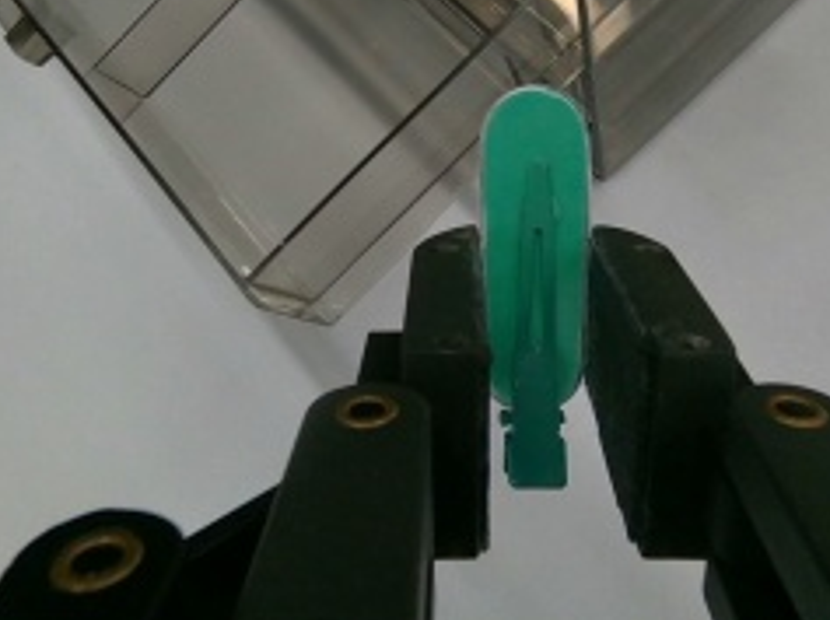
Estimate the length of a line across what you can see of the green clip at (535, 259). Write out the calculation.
True size ≈ 4.8 cm
Edges: (535, 89), (535, 485)
Size in the image = 485 - 89 = 396 px
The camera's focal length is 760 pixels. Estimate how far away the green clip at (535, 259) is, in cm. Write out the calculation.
Depth = focal length × true size / size in the image = 760 × 4.8 / 396 = 9.2 cm
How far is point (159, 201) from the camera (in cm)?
25.9
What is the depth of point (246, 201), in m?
0.252
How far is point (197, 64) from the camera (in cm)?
27.1
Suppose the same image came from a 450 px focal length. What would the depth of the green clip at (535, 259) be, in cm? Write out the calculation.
Depth = focal length × true size / size in the image = 450 × 4.8 / 396 = 5.5 cm
